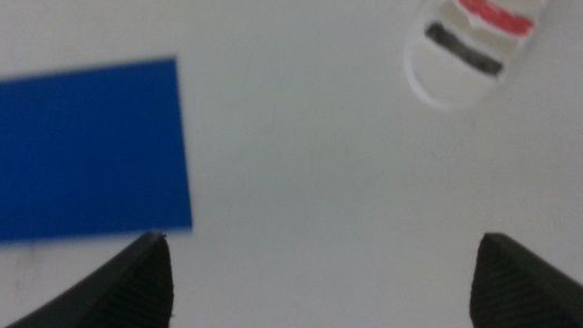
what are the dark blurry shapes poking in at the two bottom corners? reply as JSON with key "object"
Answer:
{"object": "gripper fingers"}
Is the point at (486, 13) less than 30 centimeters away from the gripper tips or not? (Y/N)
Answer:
Y
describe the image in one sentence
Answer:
A blurry view of a pale grey-white surface with a flat blue rectangle on the left, a pale rounded item with red and black bands at the top right, and dark gripper fingers in the bottom corners.
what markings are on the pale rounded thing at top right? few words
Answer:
red and black bands
